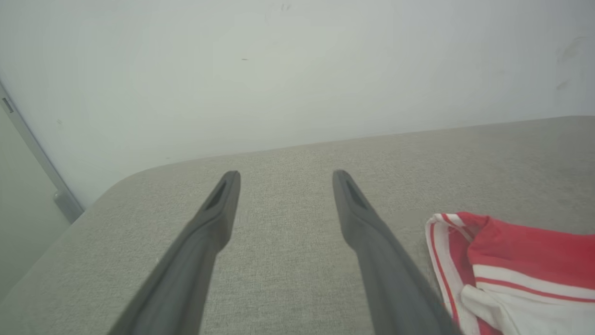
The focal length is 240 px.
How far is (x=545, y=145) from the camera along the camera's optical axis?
0.365 meters

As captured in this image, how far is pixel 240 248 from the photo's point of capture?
25.4cm

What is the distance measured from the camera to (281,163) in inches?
16.10

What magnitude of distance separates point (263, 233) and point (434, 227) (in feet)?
0.581

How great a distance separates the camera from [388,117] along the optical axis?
62.3 cm

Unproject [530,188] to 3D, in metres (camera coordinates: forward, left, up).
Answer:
(0.281, -0.289, -0.027)

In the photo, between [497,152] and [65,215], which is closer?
[497,152]

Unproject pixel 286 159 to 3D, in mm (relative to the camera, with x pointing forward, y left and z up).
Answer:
(425, 20, 15)

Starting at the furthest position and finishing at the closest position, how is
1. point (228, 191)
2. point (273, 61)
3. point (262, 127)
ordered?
point (262, 127) > point (273, 61) > point (228, 191)

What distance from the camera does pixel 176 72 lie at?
534 millimetres

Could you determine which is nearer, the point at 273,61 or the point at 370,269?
the point at 370,269

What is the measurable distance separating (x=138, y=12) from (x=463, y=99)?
806 millimetres

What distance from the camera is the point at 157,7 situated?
0.468 meters

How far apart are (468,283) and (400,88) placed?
0.507 m

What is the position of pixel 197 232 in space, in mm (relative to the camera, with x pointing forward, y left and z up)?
(71, 30, -20)

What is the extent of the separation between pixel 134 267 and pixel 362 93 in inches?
22.10

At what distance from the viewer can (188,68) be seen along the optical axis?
1.747 feet

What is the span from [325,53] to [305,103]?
0.124 m

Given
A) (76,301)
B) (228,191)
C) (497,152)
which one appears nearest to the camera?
(228,191)

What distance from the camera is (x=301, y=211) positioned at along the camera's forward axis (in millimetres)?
292

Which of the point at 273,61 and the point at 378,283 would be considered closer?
the point at 378,283

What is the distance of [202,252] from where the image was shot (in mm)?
68

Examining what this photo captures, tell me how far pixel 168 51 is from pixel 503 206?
0.659 meters
